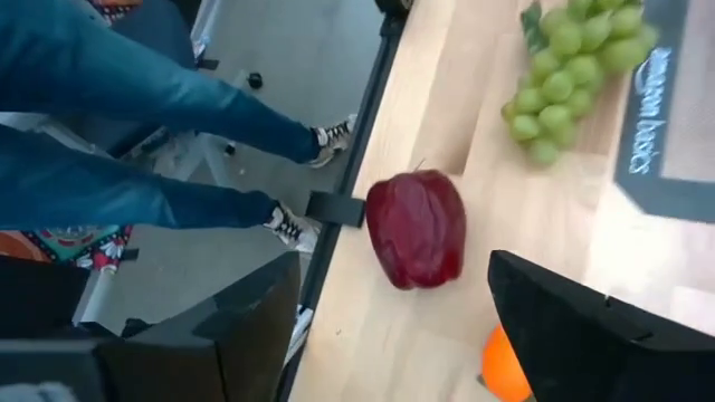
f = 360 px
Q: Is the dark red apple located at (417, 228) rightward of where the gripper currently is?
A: yes
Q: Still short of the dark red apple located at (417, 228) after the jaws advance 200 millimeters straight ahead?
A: no
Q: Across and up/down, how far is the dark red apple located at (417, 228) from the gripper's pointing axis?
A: right 27 millimeters and down 42 millimeters
